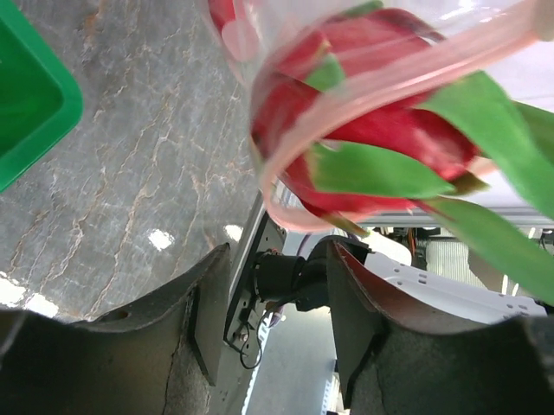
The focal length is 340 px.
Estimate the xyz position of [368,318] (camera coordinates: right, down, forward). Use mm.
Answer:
(19, 25, 76)

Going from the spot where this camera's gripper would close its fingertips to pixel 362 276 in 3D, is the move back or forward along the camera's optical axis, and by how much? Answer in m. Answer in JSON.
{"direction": "back", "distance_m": 0.046}

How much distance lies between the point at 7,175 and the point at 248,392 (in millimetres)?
406

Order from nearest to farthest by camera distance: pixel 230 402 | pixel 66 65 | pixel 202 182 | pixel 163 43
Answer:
pixel 66 65 < pixel 163 43 < pixel 202 182 < pixel 230 402

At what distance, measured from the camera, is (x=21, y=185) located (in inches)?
8.25

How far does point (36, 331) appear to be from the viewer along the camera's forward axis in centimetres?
3.6

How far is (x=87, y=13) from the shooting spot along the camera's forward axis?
252mm

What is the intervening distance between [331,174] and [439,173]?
0.133 feet

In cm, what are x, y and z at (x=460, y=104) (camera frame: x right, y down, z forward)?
(6.1, -3.6, 11.6)

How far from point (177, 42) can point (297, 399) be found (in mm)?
588

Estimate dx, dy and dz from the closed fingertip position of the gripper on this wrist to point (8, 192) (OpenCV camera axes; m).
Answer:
(-0.164, -0.028, 0.054)

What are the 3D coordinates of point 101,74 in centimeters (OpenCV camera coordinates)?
(-14.0, -10.4, 26.1)

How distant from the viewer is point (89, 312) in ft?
0.817

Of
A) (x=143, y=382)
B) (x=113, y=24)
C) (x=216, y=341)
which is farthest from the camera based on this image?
(x=113, y=24)

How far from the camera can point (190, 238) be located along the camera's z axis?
35.3 centimetres

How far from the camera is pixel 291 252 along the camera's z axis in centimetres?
58.7

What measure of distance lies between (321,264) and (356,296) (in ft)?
1.015

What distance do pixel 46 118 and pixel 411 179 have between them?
175mm

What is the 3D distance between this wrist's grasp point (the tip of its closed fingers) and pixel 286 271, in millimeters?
287

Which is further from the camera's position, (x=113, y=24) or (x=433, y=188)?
(x=113, y=24)

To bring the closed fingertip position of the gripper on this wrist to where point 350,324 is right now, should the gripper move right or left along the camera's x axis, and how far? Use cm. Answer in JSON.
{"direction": "right", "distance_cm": 2.1}

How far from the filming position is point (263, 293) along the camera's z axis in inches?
17.59

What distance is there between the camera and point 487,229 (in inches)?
4.27

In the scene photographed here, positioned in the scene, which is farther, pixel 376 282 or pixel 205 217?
pixel 205 217

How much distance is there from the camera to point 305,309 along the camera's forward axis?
0.418m

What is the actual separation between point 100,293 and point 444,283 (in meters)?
0.344

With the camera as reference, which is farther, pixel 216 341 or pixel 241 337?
pixel 241 337
